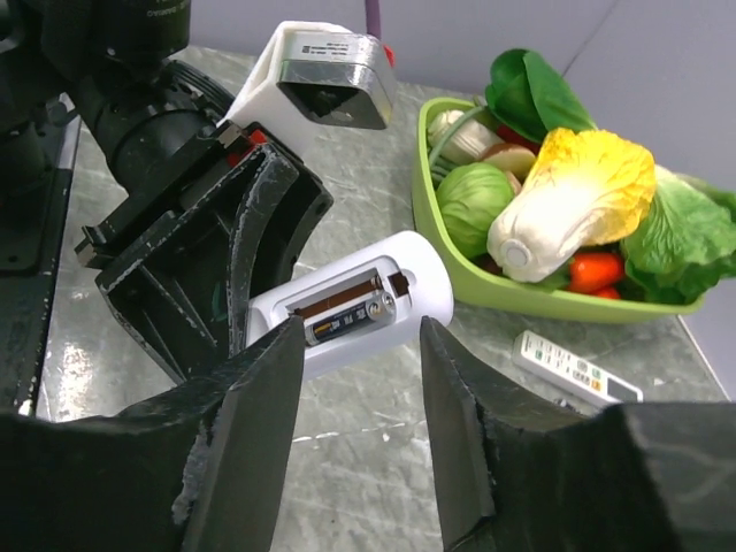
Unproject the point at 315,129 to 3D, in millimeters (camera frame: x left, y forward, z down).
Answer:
(30, 222, -71)

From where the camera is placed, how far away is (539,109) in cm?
51.4

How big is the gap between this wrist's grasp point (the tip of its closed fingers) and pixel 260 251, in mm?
97

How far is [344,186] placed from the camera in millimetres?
531

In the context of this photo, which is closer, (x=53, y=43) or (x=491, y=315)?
(x=53, y=43)

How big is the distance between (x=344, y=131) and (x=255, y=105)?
41.5 centimetres

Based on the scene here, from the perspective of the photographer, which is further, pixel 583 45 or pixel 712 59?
pixel 583 45

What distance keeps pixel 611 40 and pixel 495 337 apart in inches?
22.13

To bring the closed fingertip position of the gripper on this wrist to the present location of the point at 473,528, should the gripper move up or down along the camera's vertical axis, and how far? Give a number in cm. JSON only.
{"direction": "down", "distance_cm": 2.3}

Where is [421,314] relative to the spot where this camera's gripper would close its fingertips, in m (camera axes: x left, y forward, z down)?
(-0.024, 0.037, -0.002)

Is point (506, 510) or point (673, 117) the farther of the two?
point (673, 117)

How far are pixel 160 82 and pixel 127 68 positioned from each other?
0.015 meters

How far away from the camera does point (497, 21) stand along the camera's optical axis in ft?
2.263

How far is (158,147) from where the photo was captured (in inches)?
8.08

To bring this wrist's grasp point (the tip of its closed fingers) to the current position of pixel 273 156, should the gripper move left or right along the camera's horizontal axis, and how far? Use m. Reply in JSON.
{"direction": "left", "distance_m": 0.036}

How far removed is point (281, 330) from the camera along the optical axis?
130 mm

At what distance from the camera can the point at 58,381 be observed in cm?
32.6

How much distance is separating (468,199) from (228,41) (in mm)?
422

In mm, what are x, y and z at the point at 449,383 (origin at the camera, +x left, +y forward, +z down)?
(-15, 92, 22)

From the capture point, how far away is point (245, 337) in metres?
0.199

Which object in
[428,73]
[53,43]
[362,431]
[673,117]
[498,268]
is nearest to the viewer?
[53,43]

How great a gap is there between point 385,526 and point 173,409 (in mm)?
325

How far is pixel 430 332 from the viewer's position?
0.423 ft

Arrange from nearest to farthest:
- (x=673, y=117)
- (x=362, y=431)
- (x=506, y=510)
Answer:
(x=506, y=510), (x=362, y=431), (x=673, y=117)

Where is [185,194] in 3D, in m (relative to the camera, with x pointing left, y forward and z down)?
(0.083, 0.197, -0.034)

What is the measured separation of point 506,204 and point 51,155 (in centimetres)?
43.9

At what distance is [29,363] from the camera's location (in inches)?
12.77
